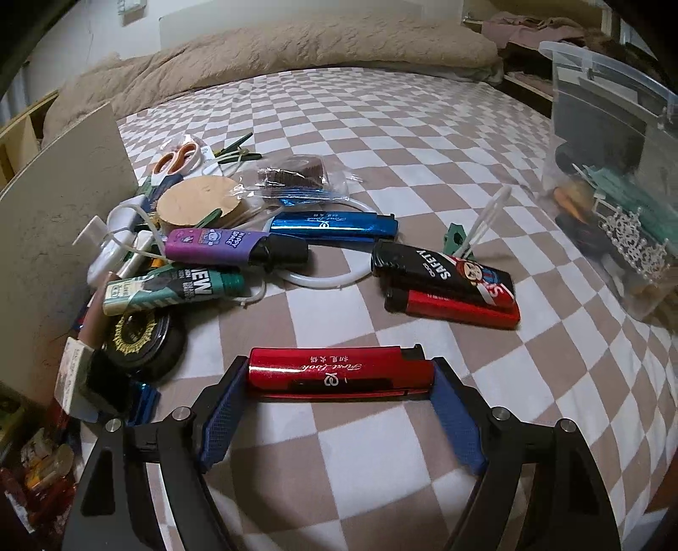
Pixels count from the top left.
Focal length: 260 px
For this image, determine the depth of the spot at (371, 270).

135 mm

For this image, determine the depth of the spot at (363, 389).

100 mm

For this image, determine the depth of the spot at (393, 370).

101 mm

For this image, determine the depth of the spot at (440, 324).

129 mm

For this image, determine the depth of the spot at (372, 383).

100 mm

For this image, determine the depth of the spot at (290, 115).

324 mm

